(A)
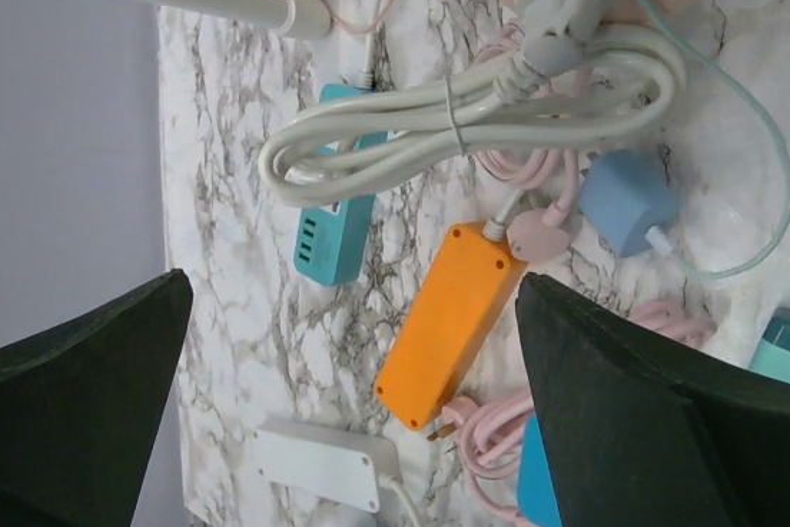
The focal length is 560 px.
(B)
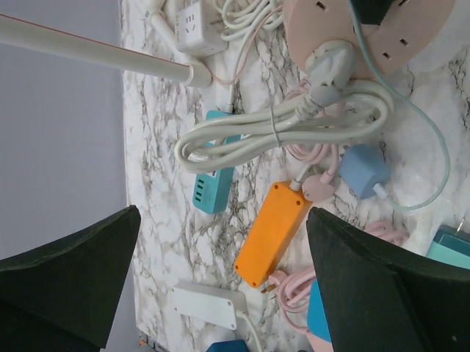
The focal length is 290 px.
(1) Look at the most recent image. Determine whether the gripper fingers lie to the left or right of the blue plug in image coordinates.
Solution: left
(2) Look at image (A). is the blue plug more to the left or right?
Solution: right
